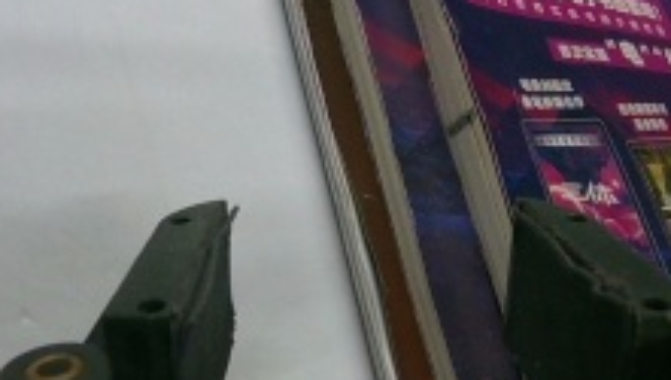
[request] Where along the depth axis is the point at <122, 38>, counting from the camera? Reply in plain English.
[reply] The point at <122, 38> appears at a camera distance of 0.166 meters.
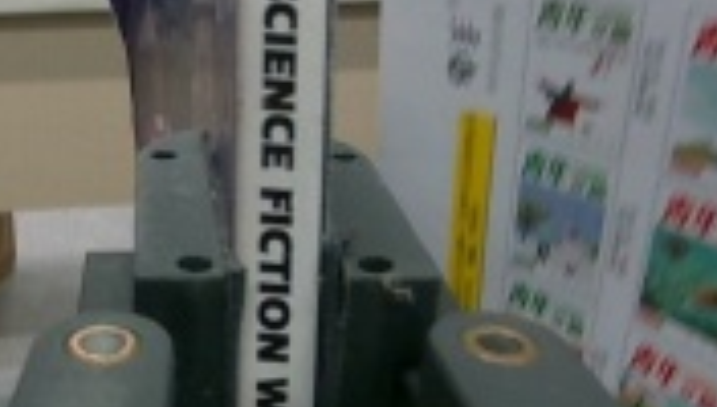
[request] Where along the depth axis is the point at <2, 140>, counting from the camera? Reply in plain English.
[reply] The point at <2, 140> appears at a camera distance of 1.360 meters.
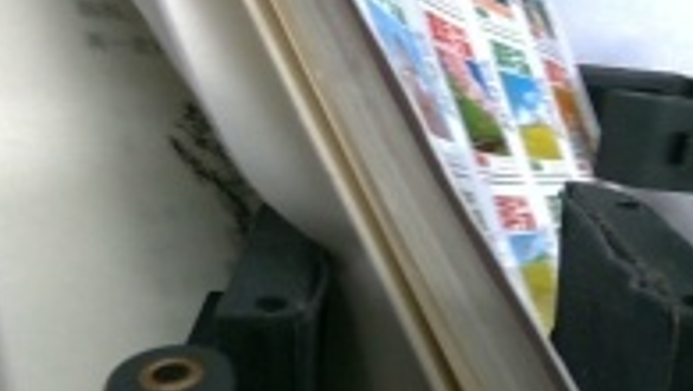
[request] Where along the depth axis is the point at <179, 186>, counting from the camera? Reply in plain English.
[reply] The point at <179, 186> appears at a camera distance of 0.111 meters.
